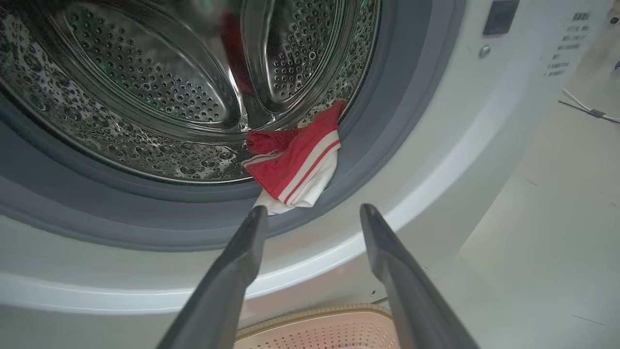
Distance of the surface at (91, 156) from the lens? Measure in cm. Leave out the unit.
19.7
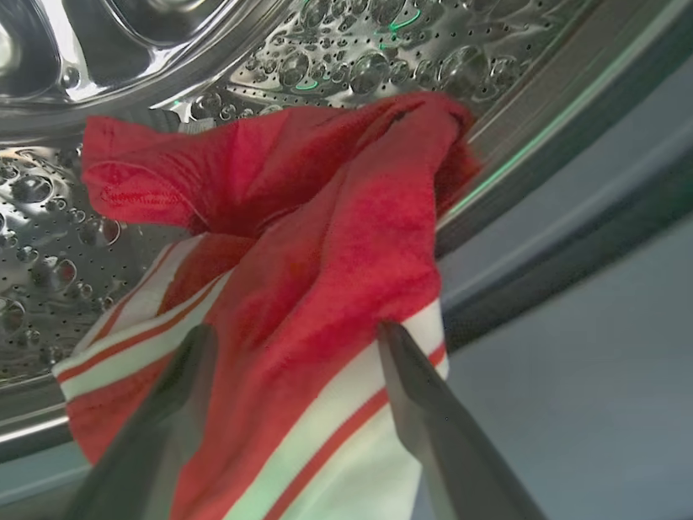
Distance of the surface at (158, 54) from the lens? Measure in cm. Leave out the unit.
28.5
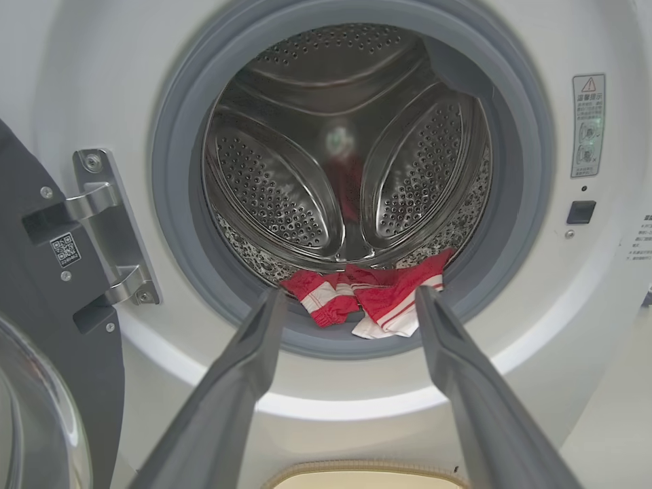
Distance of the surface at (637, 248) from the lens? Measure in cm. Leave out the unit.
26.2
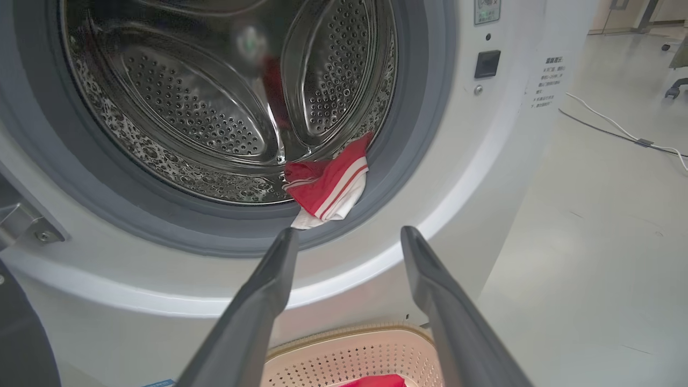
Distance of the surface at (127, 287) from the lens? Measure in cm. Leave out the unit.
24.7
